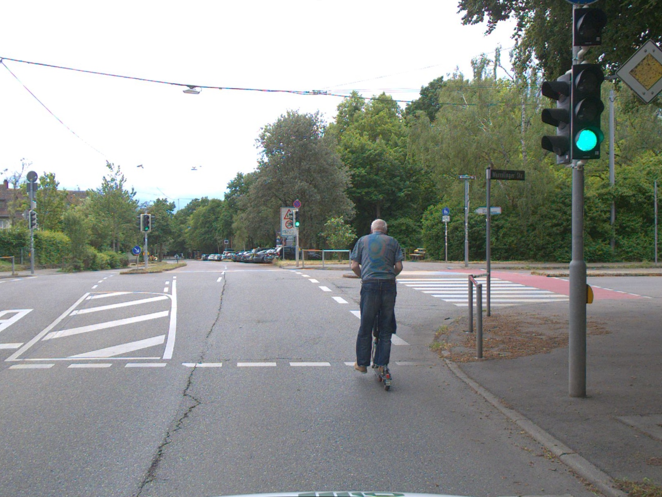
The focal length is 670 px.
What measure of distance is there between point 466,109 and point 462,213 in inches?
248

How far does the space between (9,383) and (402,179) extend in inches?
1993

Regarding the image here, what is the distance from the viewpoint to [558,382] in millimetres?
7372

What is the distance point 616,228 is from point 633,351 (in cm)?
3163

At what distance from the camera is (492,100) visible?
42988mm

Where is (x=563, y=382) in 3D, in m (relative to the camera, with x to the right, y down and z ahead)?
(2.53, 1.39, 7.33)

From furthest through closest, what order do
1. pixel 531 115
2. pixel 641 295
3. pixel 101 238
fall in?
pixel 101 238 > pixel 531 115 > pixel 641 295

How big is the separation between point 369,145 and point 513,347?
156 feet

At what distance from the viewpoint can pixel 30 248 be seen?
141 ft

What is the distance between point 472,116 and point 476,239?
7.68 m

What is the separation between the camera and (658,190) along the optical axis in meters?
37.0

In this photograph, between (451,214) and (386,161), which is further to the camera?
(386,161)

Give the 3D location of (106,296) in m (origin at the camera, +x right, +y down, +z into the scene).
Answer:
(-6.03, 1.23, 17.81)

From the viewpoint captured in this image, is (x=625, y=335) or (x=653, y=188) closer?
(x=625, y=335)

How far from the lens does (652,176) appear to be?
38.0m

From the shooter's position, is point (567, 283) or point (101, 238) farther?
point (101, 238)

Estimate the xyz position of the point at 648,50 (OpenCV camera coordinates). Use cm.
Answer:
(293, -174, 623)

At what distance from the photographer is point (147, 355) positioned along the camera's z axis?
9.05 metres

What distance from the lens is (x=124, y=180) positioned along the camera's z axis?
2245 inches

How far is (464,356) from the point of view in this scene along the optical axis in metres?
9.08

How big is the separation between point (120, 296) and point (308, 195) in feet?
91.0

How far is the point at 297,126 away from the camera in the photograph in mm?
45434

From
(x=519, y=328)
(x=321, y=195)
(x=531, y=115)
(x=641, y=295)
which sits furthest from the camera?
(x=321, y=195)
